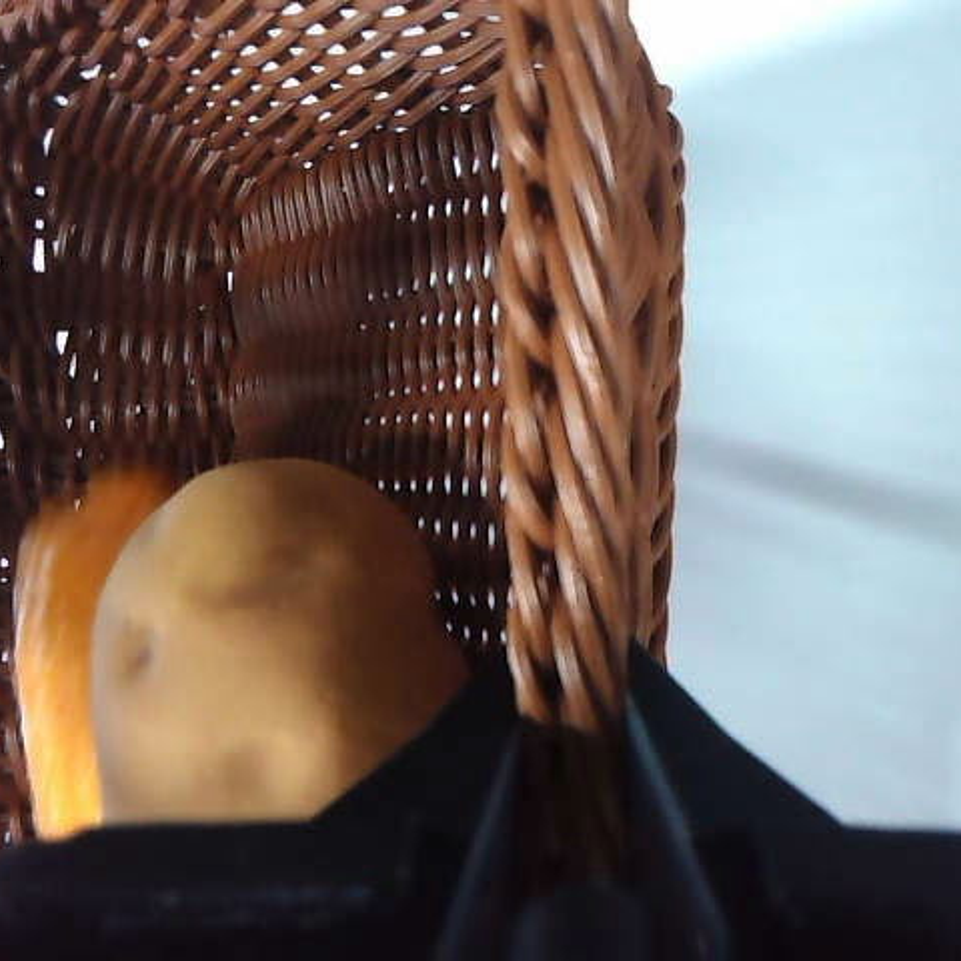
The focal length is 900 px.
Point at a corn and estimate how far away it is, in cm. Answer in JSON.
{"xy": [73, 623], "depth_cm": 18.3}
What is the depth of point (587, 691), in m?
0.10
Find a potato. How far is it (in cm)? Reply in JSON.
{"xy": [265, 639], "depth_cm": 15.0}
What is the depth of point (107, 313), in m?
0.24
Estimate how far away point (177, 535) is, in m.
0.16
